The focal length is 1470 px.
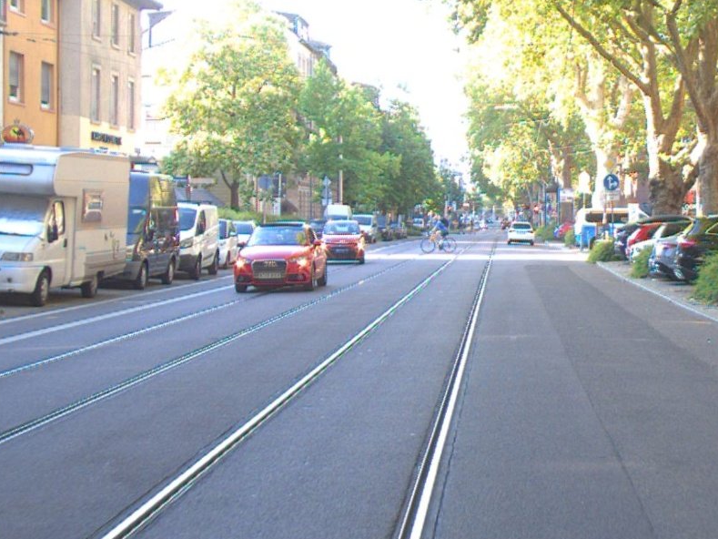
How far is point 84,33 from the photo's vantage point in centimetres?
5386

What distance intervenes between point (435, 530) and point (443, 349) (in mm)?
10159

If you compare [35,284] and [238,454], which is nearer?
[238,454]

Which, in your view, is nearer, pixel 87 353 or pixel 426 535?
pixel 426 535

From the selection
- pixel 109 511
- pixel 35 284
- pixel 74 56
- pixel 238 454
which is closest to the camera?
pixel 109 511

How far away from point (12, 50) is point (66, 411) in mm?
38348

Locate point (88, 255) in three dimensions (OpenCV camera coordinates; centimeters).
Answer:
(-544, -29, 3072)

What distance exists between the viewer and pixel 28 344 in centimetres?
1917

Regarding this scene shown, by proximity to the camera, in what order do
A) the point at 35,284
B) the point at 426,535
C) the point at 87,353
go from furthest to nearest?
the point at 35,284 → the point at 87,353 → the point at 426,535

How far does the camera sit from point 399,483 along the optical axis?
8652mm

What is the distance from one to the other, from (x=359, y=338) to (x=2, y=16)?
31.8 metres

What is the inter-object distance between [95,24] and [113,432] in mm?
46214

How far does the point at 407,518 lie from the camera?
7.68 m

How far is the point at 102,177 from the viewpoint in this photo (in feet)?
102

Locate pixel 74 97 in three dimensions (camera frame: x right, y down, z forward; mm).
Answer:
(-10082, -5860, 53750)

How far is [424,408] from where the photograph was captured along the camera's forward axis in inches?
475

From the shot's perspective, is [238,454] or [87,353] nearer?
[238,454]

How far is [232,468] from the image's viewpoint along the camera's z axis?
30.4ft

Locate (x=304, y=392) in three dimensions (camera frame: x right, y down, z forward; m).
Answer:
(-0.49, 1.07, 13.56)

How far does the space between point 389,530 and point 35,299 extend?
71.8 feet

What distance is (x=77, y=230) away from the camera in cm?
2979

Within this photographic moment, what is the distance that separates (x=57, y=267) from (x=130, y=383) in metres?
15.1

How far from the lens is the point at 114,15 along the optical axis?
58.1 m
